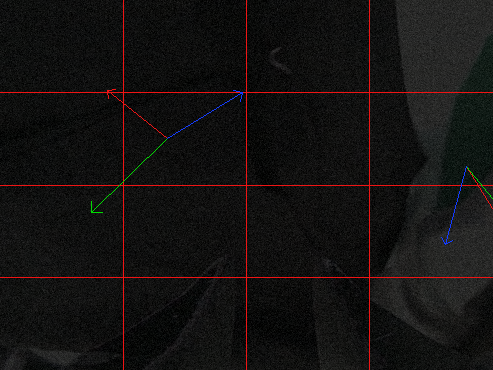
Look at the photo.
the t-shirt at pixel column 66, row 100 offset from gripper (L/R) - left 8.3 cm
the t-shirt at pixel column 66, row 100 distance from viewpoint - 18.7 cm
